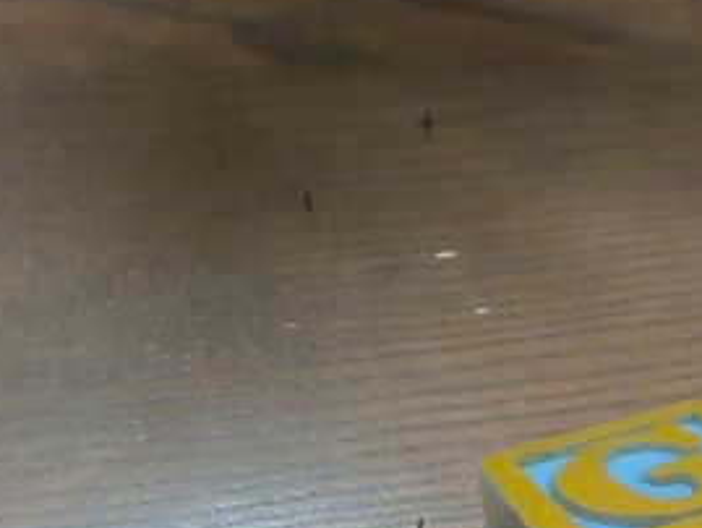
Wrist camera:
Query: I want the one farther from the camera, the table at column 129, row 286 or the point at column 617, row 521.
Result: The table at column 129, row 286
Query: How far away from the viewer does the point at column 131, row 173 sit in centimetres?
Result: 21.4 cm
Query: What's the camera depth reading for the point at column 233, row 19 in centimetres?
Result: 22.0 cm
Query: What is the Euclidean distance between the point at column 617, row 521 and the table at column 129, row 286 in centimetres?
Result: 16.0 cm
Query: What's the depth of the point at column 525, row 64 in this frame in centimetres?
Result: 23.0 cm
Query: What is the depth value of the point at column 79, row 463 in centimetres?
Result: 20.8 cm
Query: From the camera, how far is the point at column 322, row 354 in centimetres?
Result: 21.7 cm
